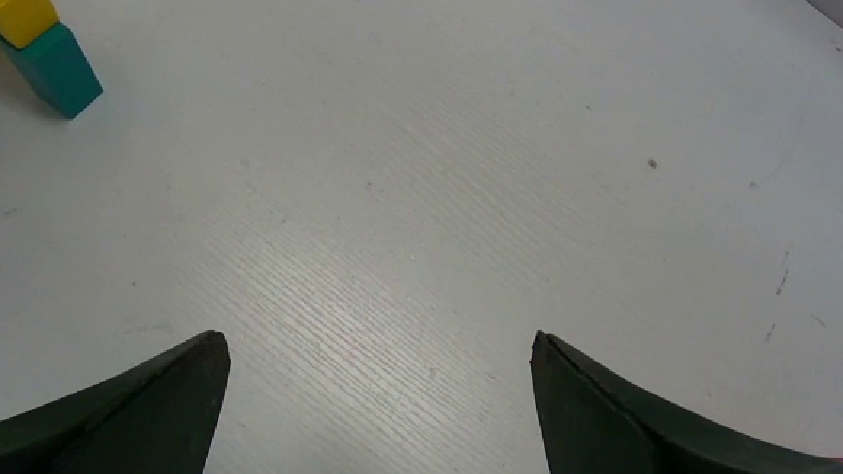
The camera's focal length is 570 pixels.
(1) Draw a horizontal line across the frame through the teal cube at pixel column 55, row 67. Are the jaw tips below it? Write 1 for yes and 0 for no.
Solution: 1
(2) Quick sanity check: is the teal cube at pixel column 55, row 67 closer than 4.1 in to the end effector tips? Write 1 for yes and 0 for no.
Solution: 0
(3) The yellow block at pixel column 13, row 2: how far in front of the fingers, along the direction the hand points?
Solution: Around 16.9 cm
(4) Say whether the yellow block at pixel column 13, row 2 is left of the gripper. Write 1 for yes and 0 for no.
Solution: 1
